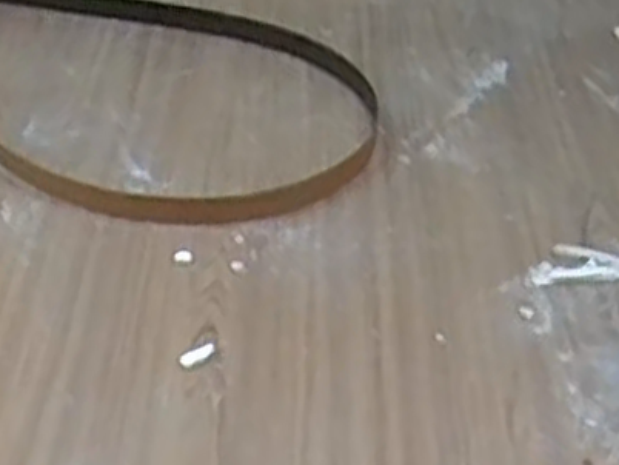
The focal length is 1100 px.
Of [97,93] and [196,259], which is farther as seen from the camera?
[97,93]

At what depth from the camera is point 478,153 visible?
1.285 meters

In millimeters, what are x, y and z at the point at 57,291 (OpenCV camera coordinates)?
(-246, 58, 1077)

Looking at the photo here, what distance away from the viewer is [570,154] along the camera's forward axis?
50.66 inches

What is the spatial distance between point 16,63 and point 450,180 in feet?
1.929

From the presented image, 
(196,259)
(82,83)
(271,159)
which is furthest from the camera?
(82,83)

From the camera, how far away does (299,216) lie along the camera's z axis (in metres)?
1.182

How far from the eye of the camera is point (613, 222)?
1.185 meters

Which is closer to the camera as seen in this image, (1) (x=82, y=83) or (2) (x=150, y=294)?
(2) (x=150, y=294)

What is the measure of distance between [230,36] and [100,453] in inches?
28.37

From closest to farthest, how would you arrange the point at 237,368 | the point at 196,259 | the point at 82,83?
the point at 237,368 < the point at 196,259 < the point at 82,83

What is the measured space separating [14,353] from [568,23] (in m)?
0.920

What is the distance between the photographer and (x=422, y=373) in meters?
1.023

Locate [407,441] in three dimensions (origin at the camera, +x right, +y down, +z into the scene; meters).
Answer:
(0.084, 0.179, 0.952)

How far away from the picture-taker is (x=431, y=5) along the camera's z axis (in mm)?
1580

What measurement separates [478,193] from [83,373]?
489 mm

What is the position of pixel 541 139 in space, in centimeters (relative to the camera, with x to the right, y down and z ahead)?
(27.6, -11.1, 131.2)

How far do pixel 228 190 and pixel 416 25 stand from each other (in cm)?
46.5

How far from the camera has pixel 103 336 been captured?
1.034m

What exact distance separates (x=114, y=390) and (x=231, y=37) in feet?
2.119

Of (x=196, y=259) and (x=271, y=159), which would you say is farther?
(x=271, y=159)

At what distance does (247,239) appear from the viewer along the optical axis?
1.153 m

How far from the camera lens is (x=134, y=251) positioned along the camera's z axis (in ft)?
3.693
